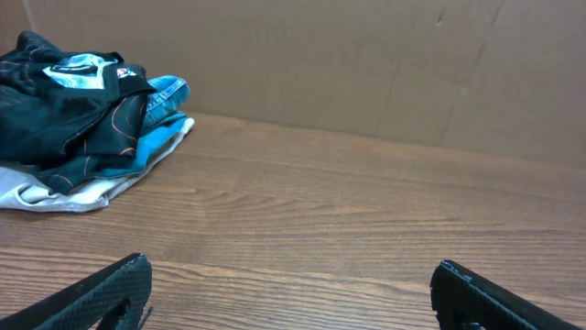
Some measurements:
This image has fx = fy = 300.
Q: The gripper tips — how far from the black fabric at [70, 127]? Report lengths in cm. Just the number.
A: 33.0
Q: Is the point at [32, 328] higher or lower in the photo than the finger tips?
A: lower
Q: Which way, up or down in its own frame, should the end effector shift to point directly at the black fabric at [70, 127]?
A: down
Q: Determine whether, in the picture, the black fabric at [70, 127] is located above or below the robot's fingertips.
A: above
